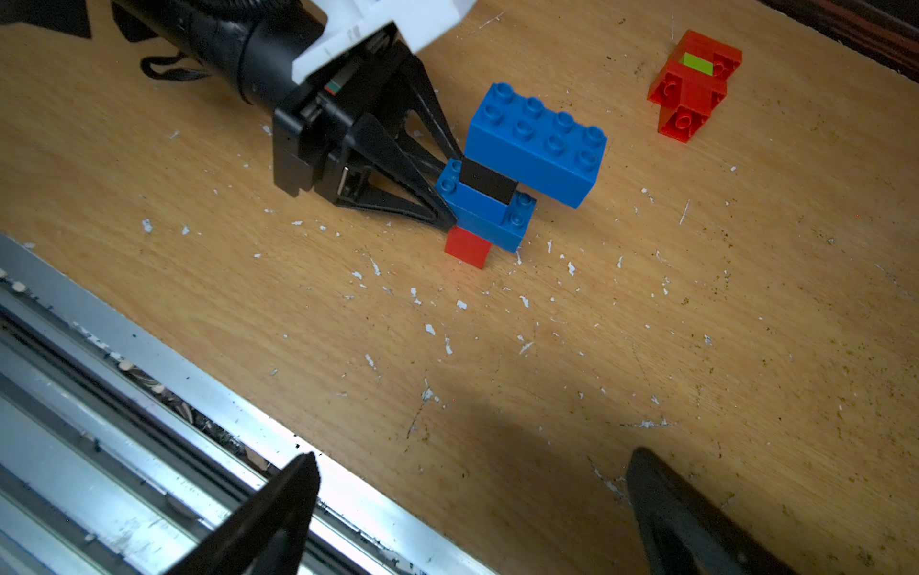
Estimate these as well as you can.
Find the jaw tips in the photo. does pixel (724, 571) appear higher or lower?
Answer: lower
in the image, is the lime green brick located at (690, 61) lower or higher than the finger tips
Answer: higher
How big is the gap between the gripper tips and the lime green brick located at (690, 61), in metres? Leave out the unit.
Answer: 0.416
